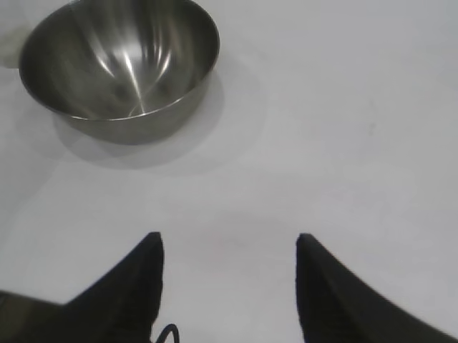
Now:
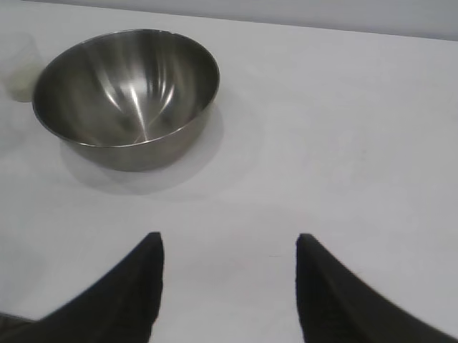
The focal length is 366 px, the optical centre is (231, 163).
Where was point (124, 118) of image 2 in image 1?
[119, 86]
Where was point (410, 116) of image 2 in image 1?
[421, 83]
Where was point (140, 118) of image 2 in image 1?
[136, 86]
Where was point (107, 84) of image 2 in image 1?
[99, 50]
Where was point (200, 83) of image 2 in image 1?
[199, 48]
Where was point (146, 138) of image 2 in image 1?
[142, 109]
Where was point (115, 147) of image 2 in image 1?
[110, 120]
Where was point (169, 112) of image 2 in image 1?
[167, 80]
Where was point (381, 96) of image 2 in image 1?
[390, 62]
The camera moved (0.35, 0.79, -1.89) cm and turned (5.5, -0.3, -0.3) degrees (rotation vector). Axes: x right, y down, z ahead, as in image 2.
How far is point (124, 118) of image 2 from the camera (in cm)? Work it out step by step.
In image 1: (119, 86)
Lens distortion: small
Corrected for the turn = (119, 86) rotated by (-5.5, 0.3, 0.3) degrees = (123, 122)
Shift in y = 122 − 118 = 4 px, too small to triangulate
Estimated depth ≈ 48.2 cm
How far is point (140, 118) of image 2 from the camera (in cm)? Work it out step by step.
In image 1: (136, 86)
Lens distortion: small
Corrected for the turn = (136, 86) rotated by (-5.5, 0.3, 0.3) degrees = (140, 122)
Shift in y = 122 − 118 = 4 px, too small to triangulate
Estimated depth ≈ 48.4 cm
